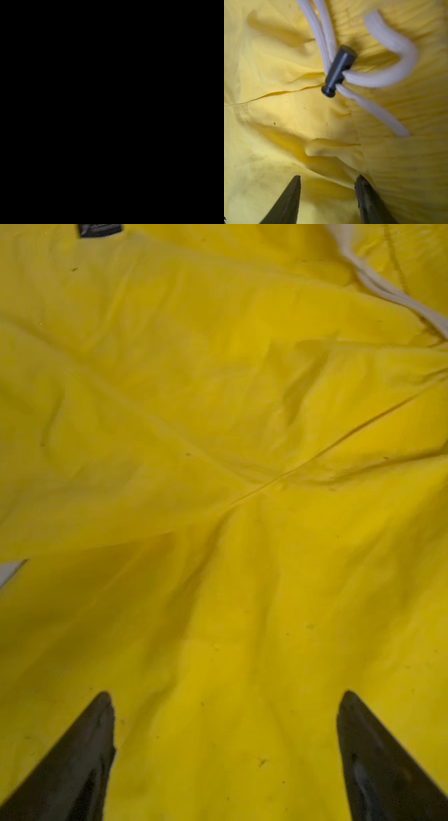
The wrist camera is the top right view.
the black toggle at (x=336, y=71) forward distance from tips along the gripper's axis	1cm
